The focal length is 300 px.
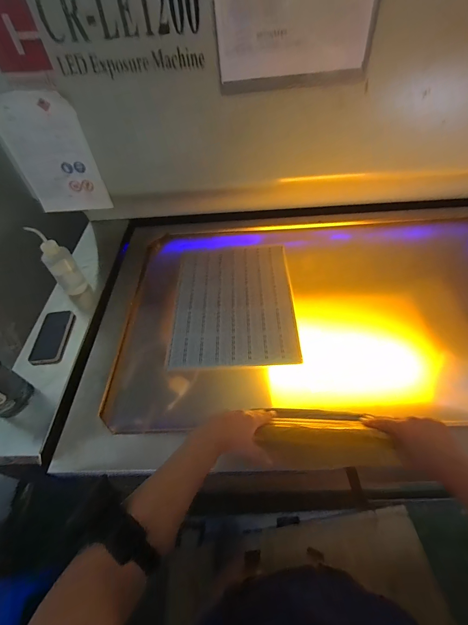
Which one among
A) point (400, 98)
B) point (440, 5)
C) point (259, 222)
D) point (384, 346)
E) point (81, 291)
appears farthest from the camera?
point (259, 222)

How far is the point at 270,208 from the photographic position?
112.4cm

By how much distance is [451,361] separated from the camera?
35.88 inches

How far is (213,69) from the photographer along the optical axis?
0.622 metres

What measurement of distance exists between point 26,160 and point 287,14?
0.685m

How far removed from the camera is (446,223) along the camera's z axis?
1099 mm

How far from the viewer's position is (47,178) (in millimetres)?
802

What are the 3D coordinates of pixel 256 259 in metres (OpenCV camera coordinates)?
(0.078, -0.178, 1.011)

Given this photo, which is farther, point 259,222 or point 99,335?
point 259,222

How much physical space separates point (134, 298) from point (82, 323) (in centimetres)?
16.5

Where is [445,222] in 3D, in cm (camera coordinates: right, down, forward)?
(76.3, -32.4, 107.9)

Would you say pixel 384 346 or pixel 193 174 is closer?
pixel 193 174

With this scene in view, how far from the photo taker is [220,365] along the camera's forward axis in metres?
0.765

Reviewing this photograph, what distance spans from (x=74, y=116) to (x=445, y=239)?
1.266 meters

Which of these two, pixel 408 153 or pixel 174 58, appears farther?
pixel 408 153

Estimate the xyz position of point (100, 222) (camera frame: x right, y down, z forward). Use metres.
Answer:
(-0.502, -0.337, 1.123)

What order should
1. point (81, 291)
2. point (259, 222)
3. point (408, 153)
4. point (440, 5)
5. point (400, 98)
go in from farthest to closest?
point (259, 222) > point (81, 291) > point (408, 153) > point (400, 98) > point (440, 5)

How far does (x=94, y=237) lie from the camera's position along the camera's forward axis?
3.705ft

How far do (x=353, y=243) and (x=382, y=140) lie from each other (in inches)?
23.06

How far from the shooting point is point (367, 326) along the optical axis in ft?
3.384

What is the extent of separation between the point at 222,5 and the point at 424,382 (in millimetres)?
1061

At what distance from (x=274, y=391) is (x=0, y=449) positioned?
0.783 m

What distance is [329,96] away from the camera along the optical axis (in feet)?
2.189
